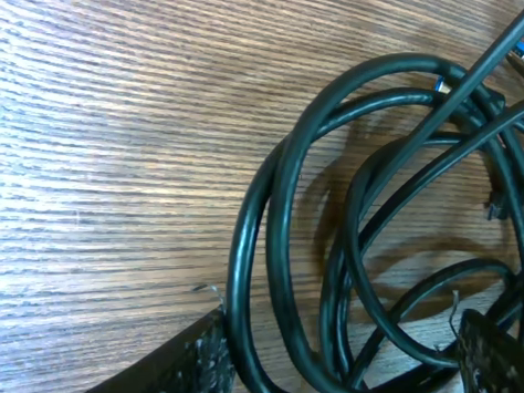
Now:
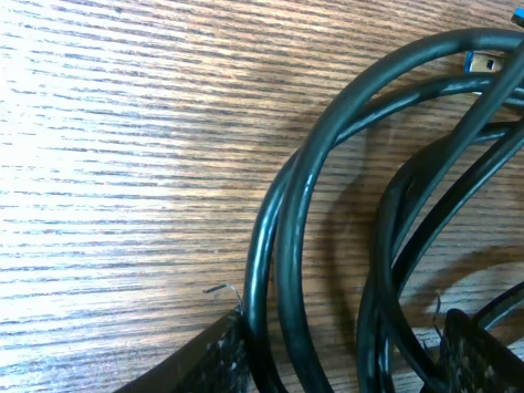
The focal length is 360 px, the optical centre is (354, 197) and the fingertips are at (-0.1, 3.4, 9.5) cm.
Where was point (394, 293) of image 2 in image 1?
[360, 261]
